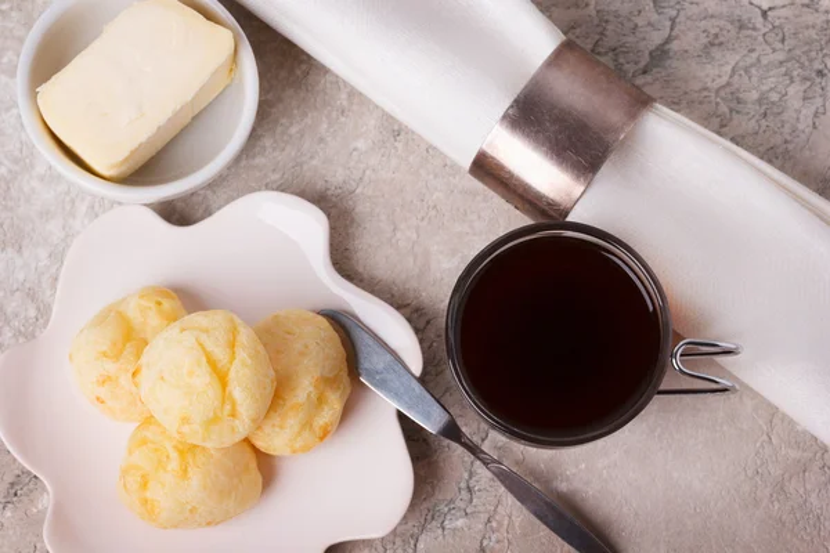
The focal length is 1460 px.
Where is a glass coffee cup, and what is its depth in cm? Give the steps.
Position in the image: (566, 335)
Opposite edges: (447, 310), (735, 387)
Apparent size = √((735 - 447)² + (387 - 310)²) = 298 px
True size ≈ 9.0 cm
Distance = focal length · true size / apparent size = 1460 · 9.0 / 298 = 44.1 cm
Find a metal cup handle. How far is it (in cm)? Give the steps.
Position in the image: (702, 353)
Opposite edges: (657, 390), (740, 351)
Apparent size = √((740 - 657)² + (390 - 351)²) = 92 px
True size ≈ 2.9 cm
Distance = focal length · true size / apparent size = 1460 · 2.9 / 92 = 46.0 cm
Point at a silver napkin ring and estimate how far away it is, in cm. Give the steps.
Position in the image: (558, 133)
Opposite edges: (505, 198), (610, 69)
Apparent size = √((610 - 505)² + (198 - 69)²) = 166 px
True size ≈ 5.2 cm
Distance = focal length · true size / apparent size = 1460 · 5.2 / 166 = 45.7 cm
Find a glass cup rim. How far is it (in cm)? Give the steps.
Position in the image: (595, 241)
Opposite edges: (457, 282), (664, 373)
Apparent size = √((664 - 457)² + (373 - 282)²) = 226 px
True size ≈ 6.8 cm
Distance = focal length · true size / apparent size = 1460 · 6.8 / 226 = 43.9 cm
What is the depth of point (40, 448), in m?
0.488
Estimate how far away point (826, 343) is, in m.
0.456
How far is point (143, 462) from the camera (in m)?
0.458
